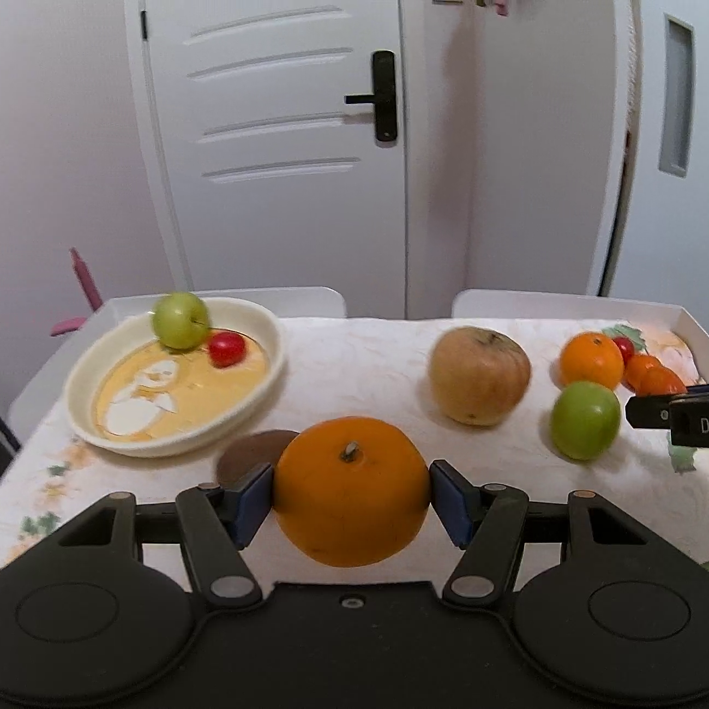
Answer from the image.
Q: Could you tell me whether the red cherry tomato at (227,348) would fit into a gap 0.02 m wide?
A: No.
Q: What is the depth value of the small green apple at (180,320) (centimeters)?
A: Maybe 34.7 cm.
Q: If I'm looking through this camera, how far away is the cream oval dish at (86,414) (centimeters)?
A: Approximately 29.2 cm.
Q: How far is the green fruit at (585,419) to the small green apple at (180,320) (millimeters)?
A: Best guess: 339 mm.
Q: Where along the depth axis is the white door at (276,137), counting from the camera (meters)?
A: 1.047 m, roughly.
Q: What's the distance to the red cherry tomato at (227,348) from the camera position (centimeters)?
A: Estimated at 34.0 cm.
